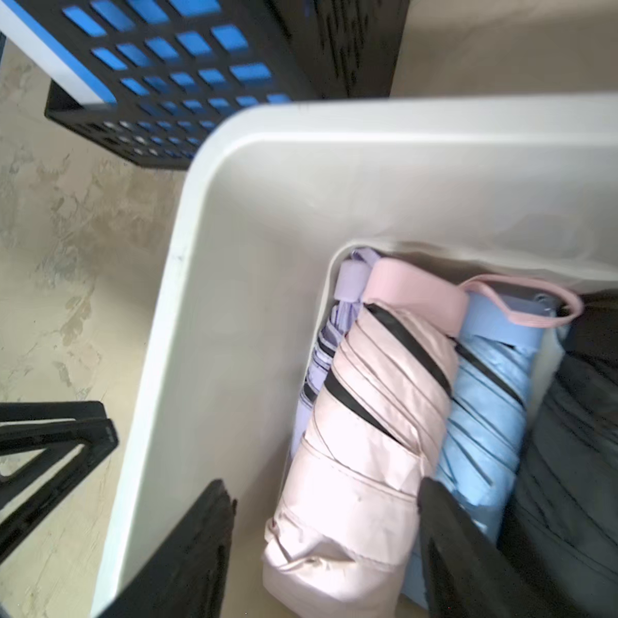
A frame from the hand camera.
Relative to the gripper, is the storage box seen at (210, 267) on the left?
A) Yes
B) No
A
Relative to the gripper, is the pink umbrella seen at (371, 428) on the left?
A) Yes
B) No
B
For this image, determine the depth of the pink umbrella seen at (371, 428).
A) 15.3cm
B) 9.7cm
A
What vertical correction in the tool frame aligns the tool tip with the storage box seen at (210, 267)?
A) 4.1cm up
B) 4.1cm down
A
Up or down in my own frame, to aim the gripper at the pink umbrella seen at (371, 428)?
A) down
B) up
A
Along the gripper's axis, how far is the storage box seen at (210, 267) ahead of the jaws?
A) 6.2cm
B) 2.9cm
A
